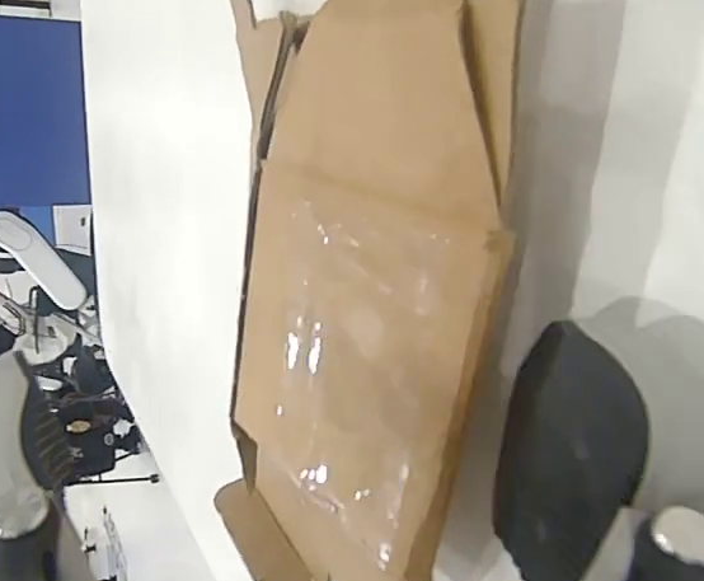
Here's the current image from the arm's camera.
[request] The point at x=613, y=22 or the point at x=65, y=193, which one's closer?
A: the point at x=65, y=193
B: the point at x=613, y=22
[reply] B
[request] Estimate the distance between the camera and the point at x=483, y=542.
A: 15.4cm
B: 23.7cm
[reply] A
[request] Under 80cm from the camera, the point at x=163, y=20?
A: Yes
B: No
[reply] A
[request] Find the distance between the point at x=522, y=131 and the camera.
A: 29.6cm
B: 64.3cm
C: 13.6cm
[reply] C
[request] which of the point at x=634, y=291 and the point at x=506, y=375 does the camera see from farther away
A: the point at x=634, y=291
B: the point at x=506, y=375
[reply] B
[request] How far are the point at x=65, y=193 and the point at x=163, y=20 from each other?
A: 58.0cm
B: 28.3cm
C: 118.5cm
[reply] C
[request] Estimate the true distance between the point at x=522, y=131 and the point at x=506, y=375.
A: 5.4cm
B: 8.1cm
[reply] A
[request] Give the 3D distance separating the point at x=483, y=542 and the point at x=634, y=291.
A: 15.8cm
B: 33.2cm
C: 7.6cm
[reply] C
